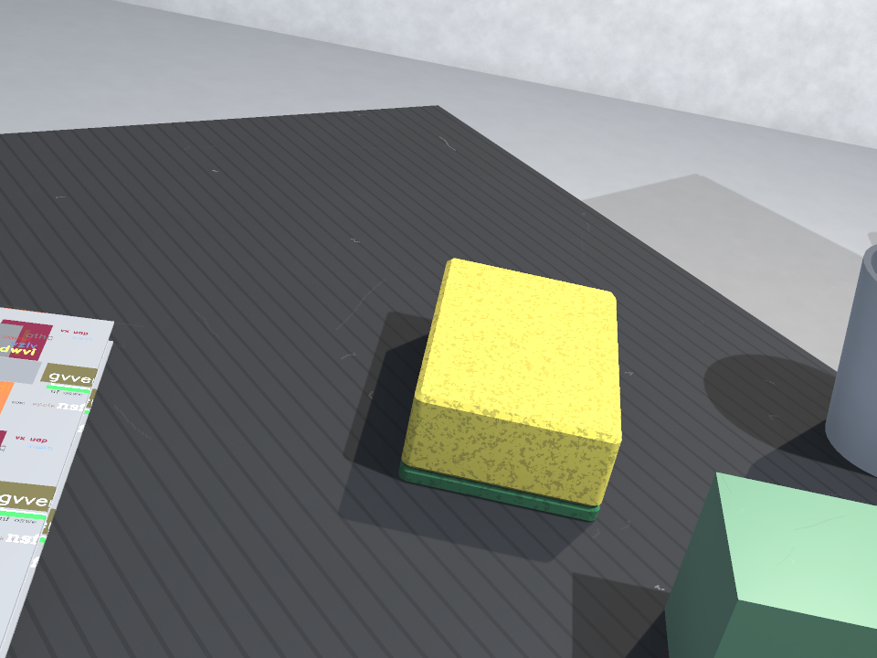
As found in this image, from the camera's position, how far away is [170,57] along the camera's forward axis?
2.914m

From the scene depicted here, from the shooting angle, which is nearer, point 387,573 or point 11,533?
point 11,533

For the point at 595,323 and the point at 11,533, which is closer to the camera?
the point at 11,533

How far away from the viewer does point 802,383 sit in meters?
0.540

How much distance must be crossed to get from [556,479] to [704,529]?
0.067m

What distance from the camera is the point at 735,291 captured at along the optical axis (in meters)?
2.344

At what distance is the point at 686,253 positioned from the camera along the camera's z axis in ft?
8.074

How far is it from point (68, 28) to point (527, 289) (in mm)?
2750

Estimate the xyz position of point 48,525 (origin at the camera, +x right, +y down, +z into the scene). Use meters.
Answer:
(-0.122, 0.062, 0.369)

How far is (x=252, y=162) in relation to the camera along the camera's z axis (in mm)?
640

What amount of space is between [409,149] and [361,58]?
2.568m

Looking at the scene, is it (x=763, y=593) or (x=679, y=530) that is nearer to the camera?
(x=763, y=593)

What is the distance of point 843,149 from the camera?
128.58 inches

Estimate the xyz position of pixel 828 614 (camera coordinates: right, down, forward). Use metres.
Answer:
(0.103, 0.076, 0.313)

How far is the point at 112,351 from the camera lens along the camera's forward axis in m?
0.460

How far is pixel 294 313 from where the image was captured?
20.10 inches

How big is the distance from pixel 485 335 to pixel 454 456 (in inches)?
2.18
